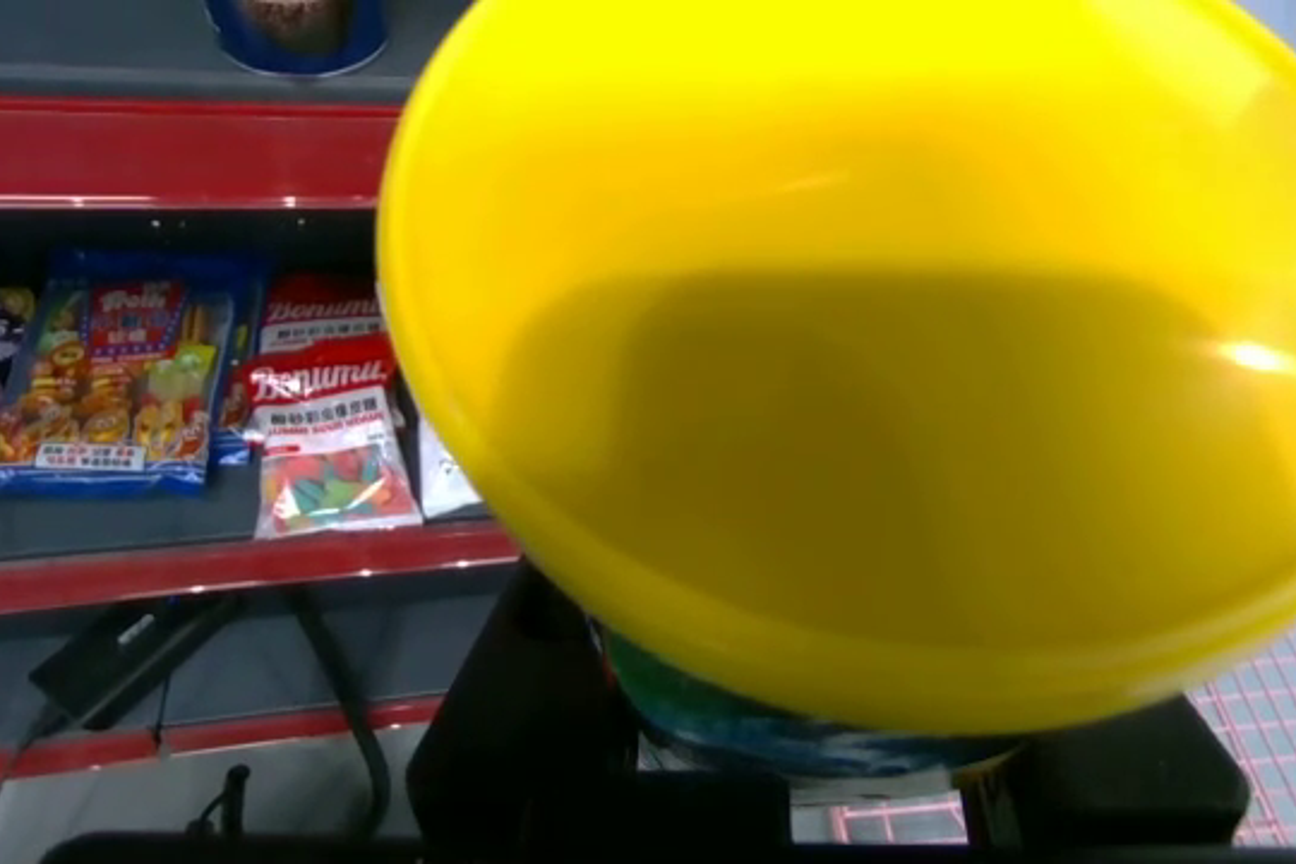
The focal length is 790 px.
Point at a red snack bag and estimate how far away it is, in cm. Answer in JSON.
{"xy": [330, 469], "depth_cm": 65.1}
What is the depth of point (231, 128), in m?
0.319
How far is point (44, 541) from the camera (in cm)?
61.0
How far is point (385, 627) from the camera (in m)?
1.003
